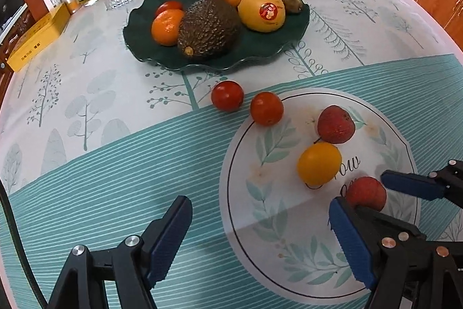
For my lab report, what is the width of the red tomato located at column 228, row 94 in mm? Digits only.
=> 28
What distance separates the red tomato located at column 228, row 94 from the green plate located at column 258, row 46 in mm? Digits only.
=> 83
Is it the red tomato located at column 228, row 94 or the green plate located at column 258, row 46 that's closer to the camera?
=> red tomato
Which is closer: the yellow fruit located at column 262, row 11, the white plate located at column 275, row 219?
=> white plate
